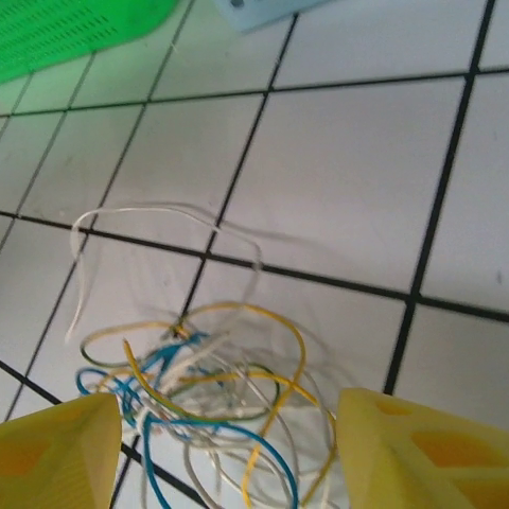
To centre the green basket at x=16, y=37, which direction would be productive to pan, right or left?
left
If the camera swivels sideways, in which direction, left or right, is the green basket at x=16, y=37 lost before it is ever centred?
right
